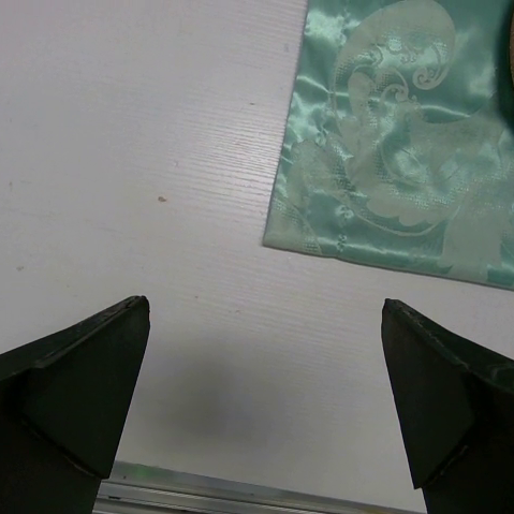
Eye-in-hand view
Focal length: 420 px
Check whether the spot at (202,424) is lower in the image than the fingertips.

yes

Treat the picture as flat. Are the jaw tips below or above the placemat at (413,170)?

below

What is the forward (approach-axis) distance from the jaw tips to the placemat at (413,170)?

18.3 centimetres

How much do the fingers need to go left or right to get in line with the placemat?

11.0 centimetres to the right

